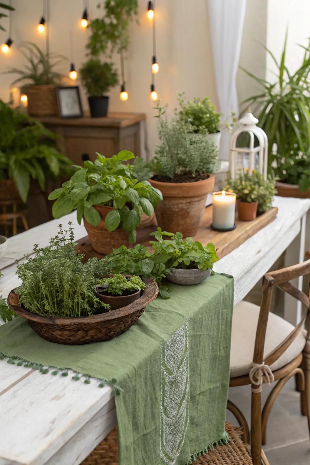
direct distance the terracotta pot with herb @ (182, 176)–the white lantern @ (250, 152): 0.43 metres
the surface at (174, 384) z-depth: 1.93 metres
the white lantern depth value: 2.73 metres
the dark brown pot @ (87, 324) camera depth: 1.80 metres
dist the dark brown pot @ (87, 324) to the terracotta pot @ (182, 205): 0.66 metres
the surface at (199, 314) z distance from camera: 2.01 metres
